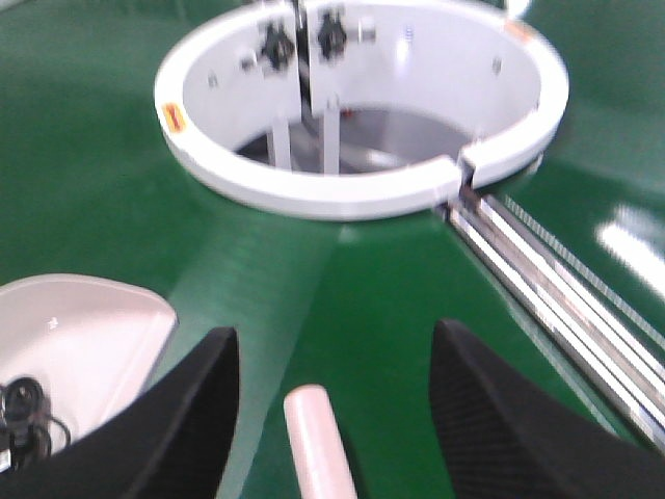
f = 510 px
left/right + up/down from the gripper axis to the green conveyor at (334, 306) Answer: right 0.2 inches, then down 8.1 inches
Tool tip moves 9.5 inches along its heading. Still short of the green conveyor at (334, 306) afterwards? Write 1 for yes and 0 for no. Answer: 1
